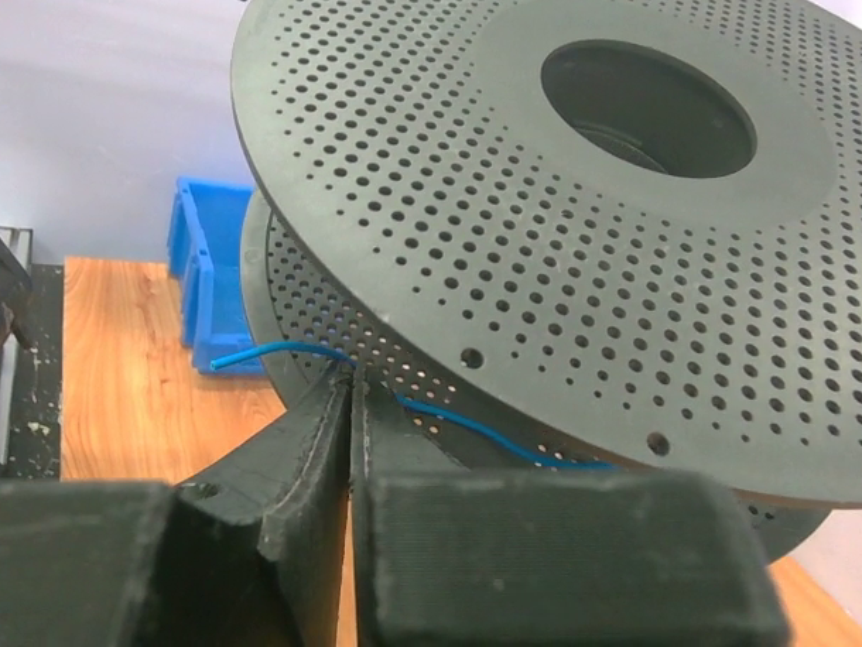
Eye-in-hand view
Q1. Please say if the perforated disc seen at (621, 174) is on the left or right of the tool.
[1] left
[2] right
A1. [2] right

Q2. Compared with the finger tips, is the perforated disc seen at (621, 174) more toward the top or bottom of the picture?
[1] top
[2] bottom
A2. [1] top

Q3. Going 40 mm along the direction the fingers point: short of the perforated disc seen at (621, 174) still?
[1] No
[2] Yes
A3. [1] No

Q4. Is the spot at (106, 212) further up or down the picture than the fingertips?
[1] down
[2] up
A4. [2] up

